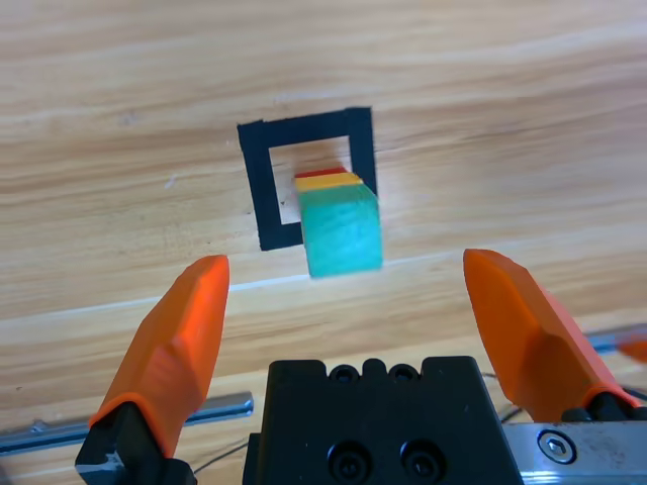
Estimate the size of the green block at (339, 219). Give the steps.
Real size: about 4.9 cm
Edge pixels: (335, 186), (347, 273)
Apparent size = sqrt((347 - 335)^2 + (273 - 186)^2) = 88 px
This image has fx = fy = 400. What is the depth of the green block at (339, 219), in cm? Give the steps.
Distance from the camera = focal length * real size / apparent size = 400 * 4.9 / 88 = 22.3 cm
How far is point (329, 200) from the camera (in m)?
0.211
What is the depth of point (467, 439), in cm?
6.4
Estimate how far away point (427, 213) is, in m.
0.336
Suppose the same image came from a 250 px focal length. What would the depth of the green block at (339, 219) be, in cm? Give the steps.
Distance from the camera = focal length * real size / apparent size = 250 * 4.9 / 88 = 13.9 cm
